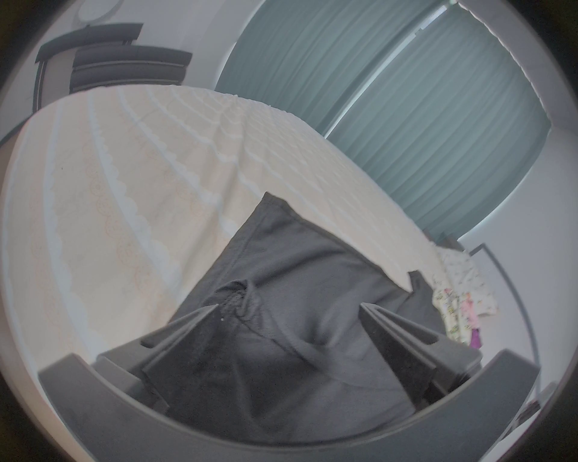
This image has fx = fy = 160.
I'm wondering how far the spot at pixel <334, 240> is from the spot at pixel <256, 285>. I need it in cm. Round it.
14 centimeters

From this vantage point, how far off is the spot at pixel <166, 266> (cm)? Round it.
10 centimeters

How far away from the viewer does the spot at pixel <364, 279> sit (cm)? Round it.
21 centimeters

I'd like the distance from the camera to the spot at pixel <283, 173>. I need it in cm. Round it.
29 centimeters

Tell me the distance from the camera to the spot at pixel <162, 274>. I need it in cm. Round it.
9 centimeters

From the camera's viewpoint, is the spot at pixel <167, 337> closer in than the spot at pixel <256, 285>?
yep

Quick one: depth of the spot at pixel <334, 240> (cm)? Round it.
23 centimeters

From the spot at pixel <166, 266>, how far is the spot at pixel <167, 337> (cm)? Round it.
6 centimeters

